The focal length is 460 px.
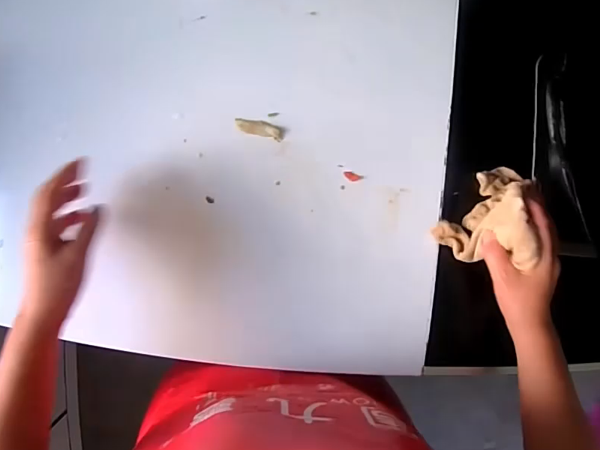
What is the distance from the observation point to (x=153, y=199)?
0.458m

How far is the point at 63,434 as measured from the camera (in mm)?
1045

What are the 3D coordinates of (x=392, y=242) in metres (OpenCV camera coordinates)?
(0.096, 0.018, 0.476)

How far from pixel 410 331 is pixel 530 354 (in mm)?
131

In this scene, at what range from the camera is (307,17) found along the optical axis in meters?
0.471

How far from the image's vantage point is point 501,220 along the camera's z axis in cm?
42.7

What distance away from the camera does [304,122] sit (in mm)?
473

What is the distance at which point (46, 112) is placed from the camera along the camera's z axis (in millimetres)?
452

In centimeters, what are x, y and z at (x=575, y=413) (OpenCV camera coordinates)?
(25.7, 18.5, 35.8)

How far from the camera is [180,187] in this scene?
1.514 ft

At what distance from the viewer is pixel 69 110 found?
45.2 cm

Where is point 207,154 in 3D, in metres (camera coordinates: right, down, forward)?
(-0.097, -0.071, 0.464)

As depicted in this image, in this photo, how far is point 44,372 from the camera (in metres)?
0.332
